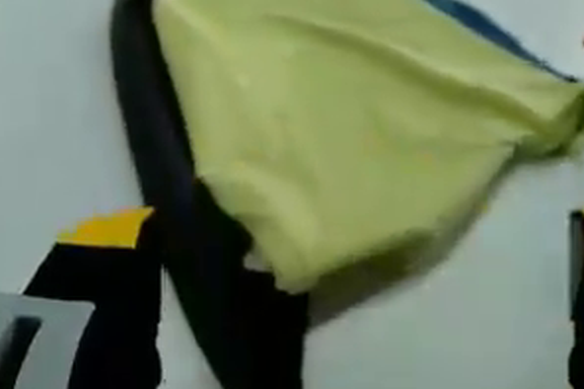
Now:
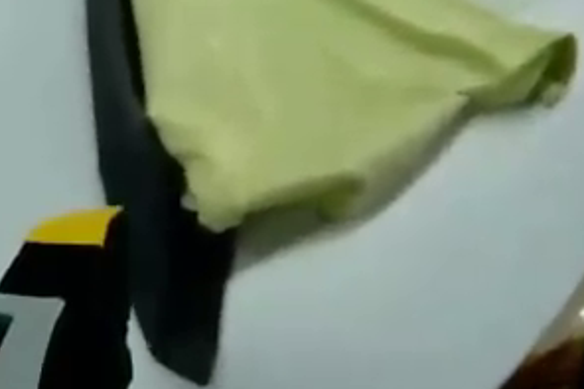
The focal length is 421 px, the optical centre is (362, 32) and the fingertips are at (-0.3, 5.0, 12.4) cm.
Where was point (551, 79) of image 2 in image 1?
[580, 128]
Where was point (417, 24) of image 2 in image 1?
[451, 76]
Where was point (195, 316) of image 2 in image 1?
[277, 382]
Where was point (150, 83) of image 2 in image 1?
[196, 140]
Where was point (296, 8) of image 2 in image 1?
[331, 62]
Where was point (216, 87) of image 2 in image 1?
[263, 143]
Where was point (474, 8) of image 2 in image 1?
[505, 59]
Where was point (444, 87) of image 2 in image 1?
[484, 140]
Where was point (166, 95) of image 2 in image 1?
[214, 152]
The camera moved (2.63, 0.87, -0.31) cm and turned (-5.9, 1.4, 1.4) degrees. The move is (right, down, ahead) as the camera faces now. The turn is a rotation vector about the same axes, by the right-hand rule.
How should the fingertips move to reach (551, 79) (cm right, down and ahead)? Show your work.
Match in image 1: (580, 128)
Lens distortion: too large to triangulate
Depth by eye ≈ 29.1 cm
Right of the camera ≈ 14.1 cm
Down from the camera ≈ 3.5 cm
Offset = (right, down, depth) - fingertips = (14.1, 3.5, 29.1) - (-0.3, 5.0, 12.4) = (14.4, -1.5, 16.7) cm
Between the fingers? no
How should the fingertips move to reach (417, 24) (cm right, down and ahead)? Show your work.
Match in image 1: (451, 76)
Lens distortion: too large to triangulate
Depth by eye ≈ 31.8 cm
Right of the camera = (x - centre x) * depth / focal length = (417 - 362) * 31.8 / 421 = 4.2 cm
Down from the camera = (y - centre y) * depth / focal length = (24 - 32) * 31.8 / 421 = -0.6 cm
Offset = (right, down, depth) - fingertips = (4.2, -0.6, 31.8) - (-0.3, 5.0, 12.4) = (4.5, -5.6, 19.4) cm
Between the fingers? no
